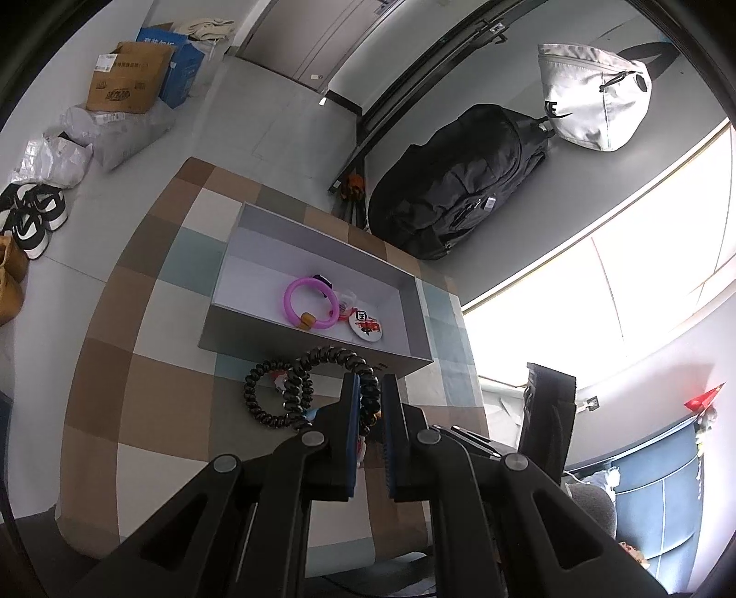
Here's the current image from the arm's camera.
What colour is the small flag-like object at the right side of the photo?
It is red.
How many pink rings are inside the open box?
One pink ring
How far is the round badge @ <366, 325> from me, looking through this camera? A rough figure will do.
about 11in
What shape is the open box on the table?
The open box is rectangular.
